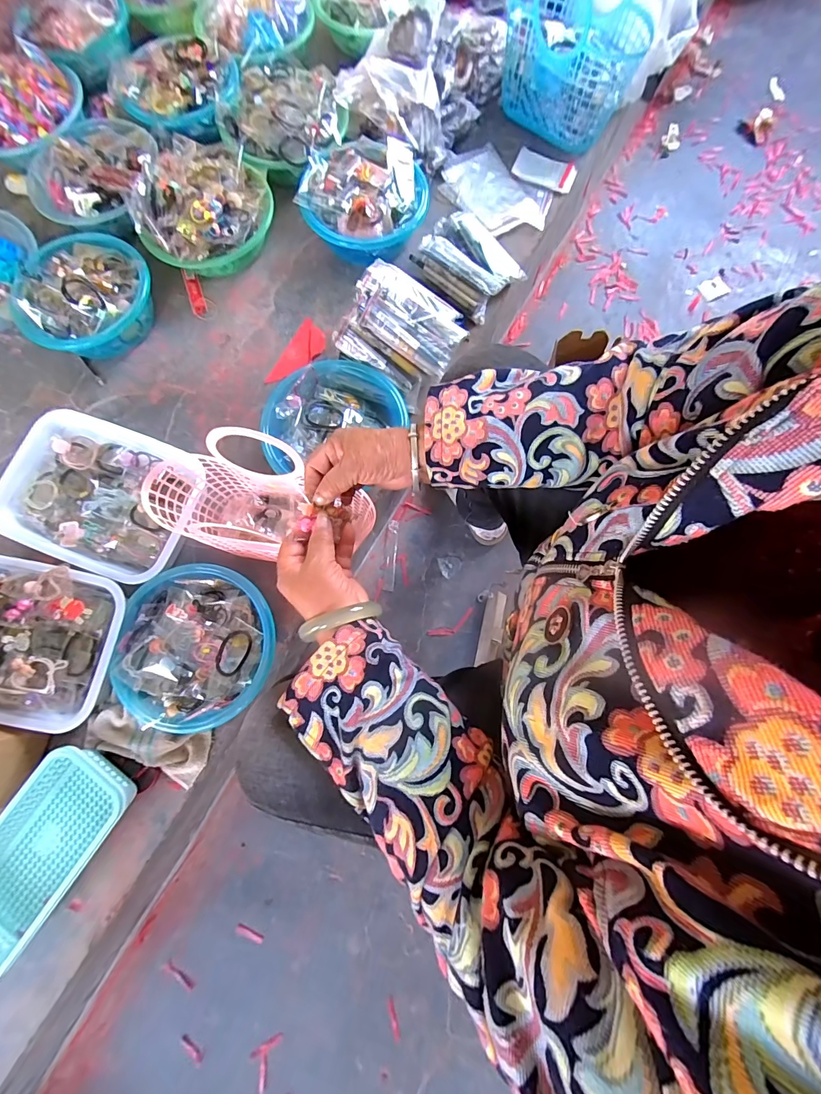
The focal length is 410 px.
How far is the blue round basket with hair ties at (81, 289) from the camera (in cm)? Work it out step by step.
Endpoints: (10, 300), (153, 300)
Real size: about 24.9 cm
Size in the image = 153 - 10 = 143 px
Depth = focal length * real size / size in the image = 410 * 24.9 / 143 = 71.4 cm
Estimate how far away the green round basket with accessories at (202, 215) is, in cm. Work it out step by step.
Endpoints: (135, 182), (265, 240)
Real size: about 25.9 cm
Size in the image = sqrt((265 - 135)^2 + (240 - 182)^2) = 142 px
Depth = focal length * real size / size in the image = 410 * 25.9 / 142 = 74.8 cm
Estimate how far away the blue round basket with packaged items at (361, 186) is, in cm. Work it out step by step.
Endpoints: (295, 199), (429, 199)
Real size: about 24.6 cm
Size in the image = 429 - 295 = 134 px
Depth = focal length * real size / size in the image = 410 * 24.6 / 134 = 75.3 cm
